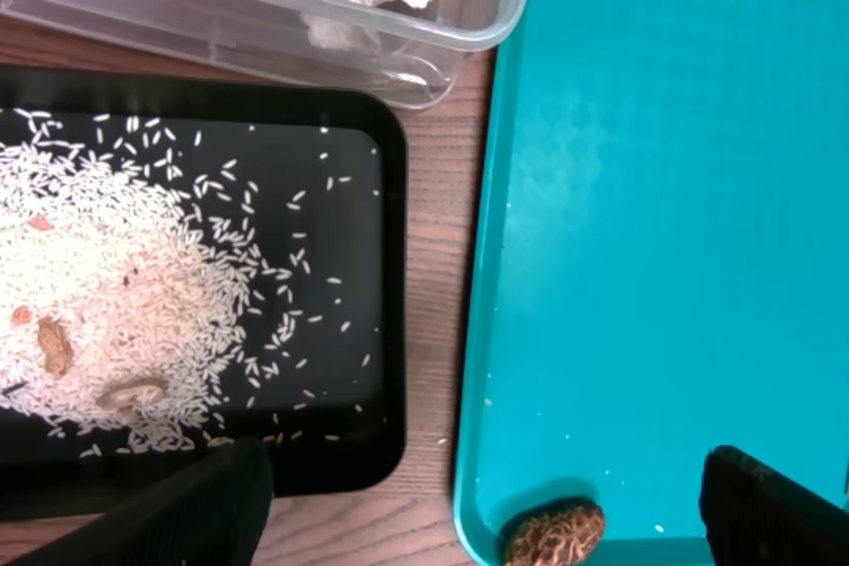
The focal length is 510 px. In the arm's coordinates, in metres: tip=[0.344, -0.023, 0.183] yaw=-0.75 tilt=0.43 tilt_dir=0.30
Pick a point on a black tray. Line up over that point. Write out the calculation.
Black tray: pixel (44, 481)
Where the gripper would land: (410, 315)
Offset right in the picture ≈ -0.175 m
Offset up in the picture ≈ -0.075 m
Picture right, in the arm's axes = (cos(yaw), sin(yaw)) = (cos(-0.75), sin(-0.75)) = (0.732, -0.682)
Picture up, in the arm's axes = (-sin(yaw), cos(yaw)) = (0.682, 0.732)
Move = offset right × picture right + offset up × picture up = -0.175 × (0.732, -0.682) + (-0.075) × (0.682, 0.732) = (-0.179, 0.064) m
New position = tip + move = (0.344, -0.023) + (-0.179, 0.064) = (0.165, 0.041) m
Distance to move = √((-0.179)² + 0.064²) = 0.190 m
Lined up already (within 0.02 m)? 0.190 ≥ 0.02, so no
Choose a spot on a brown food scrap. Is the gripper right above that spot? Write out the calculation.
Brown food scrap: pixel (52, 337)
Where the gripper would land: (410, 315)
Offset right in the picture ≈ -0.166 m
Offset up in the picture ≈ -0.005 m
Picture right, in the arm's axes = (cos(yaw), sin(yaw)) = (cos(-0.75), sin(-0.75)) = (0.732, -0.682)
Picture up, in the arm's axes = (-sin(yaw), cos(yaw)) = (0.682, 0.732)
Move = offset right × picture right + offset up × picture up = -0.166 × (0.732, -0.682) + (-0.005) × (0.682, 0.732) = (-0.125, 0.110) m
New position = tip + move = (0.344, -0.023) + (-0.125, 0.110) = (0.219, 0.087) m
Distance to move = √((-0.125)² + 0.110²) = 0.167 m
Lined up (within 0.02 m)? 0.167 ≥ 0.02, so no
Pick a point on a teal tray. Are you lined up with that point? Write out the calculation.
Teal tray: pixel (709, 120)
Where the gripper would land: (410, 315)
Offset right in the picture ≈ 0.177 m
Offset up in the picture ≈ 0.115 m
Picture right, in the arm's axes = (cos(yaw), sin(yaw)) = (cos(-0.75), sin(-0.75)) = (0.732, -0.682)
Picture up, in the arm's axes = (-sin(yaw), cos(yaw)) = (0.682, 0.732)
Move = offset right × picture right + offset up × picture up = 0.177 × (0.732, -0.682) + 0.115 × (0.682, 0.732) = (0.208, -0.037) m
New position = tip + move = (0.344, -0.023) + (0.208, -0.037) = (0.552, -0.060) m
Distance to move = √(0.208² + (-0.037)²) = 0.211 m
Lined up (within 0.02 m)? 0.211 ≥ 0.02, so no
